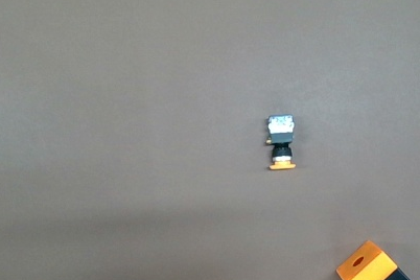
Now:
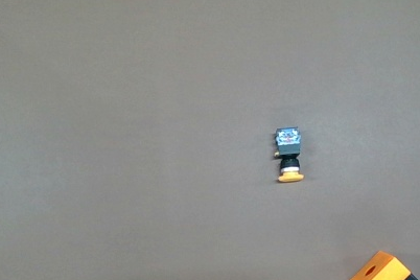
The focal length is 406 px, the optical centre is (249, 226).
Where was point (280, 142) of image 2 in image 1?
[273, 130]
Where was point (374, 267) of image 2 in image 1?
[362, 259]
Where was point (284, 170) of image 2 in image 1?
[276, 159]
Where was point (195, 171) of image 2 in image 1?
[185, 157]
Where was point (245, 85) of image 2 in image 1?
[236, 66]
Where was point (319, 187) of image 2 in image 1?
[310, 176]
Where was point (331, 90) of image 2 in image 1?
[327, 74]
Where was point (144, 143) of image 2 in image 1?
[131, 126]
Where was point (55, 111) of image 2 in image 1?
[36, 89]
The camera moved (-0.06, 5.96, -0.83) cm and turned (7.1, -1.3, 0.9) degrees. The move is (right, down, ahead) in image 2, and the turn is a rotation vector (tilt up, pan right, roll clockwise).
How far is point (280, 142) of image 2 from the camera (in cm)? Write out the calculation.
In image 1: (273, 130)
Lens distortion: small
Corrected for the turn = (273, 130) rotated by (-7.1, 1.3, -0.9) degrees = (281, 181)
Disparity in y = 181 - 142 = 39 px
Pixels from centre = 181 - 226 = -45 px
Depth = (focal length × move down - pixels from centre × move ahead) / disparity = (406 × 5.96 - (-45) × (-0.83)) / 39 = (2419.76 - 37.35) / 39 = 2382.41 / 39 = 61.1 cm
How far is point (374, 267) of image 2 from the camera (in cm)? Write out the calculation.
In image 1: (362, 259)
Lens distortion: small
Corrected for the turn = (362, 259) rotated by (-7.1, 1.3, -0.9) degrees = (375, 309)
Disparity in y = 309 - 267 = 42 px
Pixels from centre = 309 - 226 = 83 px
Depth = (focal length × move down - pixels from centre × move ahead) / disparity = (406 × 5.96 - 83 × (-0.83)) / 42 = (2419.76 - (-68.89)) / 42 = 2488.65 / 42 = 59.3 cm
